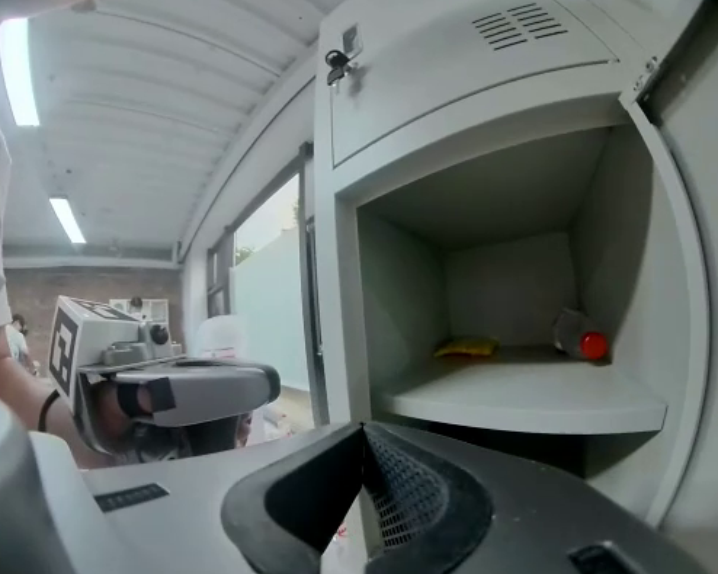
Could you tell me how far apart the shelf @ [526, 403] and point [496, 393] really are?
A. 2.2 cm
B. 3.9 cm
B
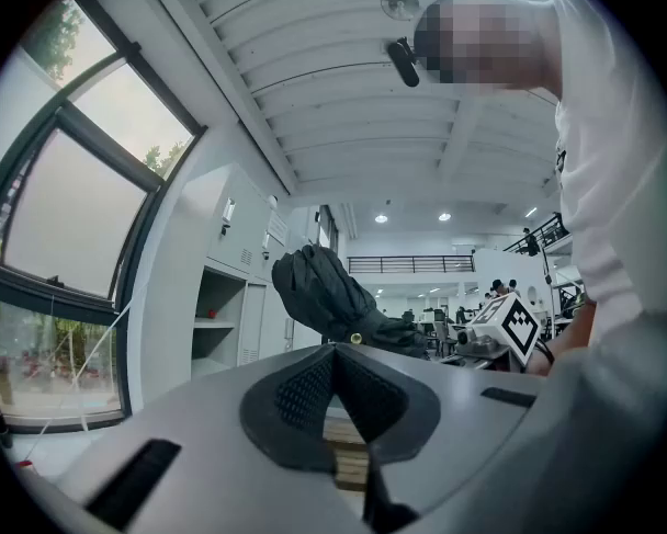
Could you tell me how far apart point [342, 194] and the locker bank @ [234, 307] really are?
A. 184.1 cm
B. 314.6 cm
A
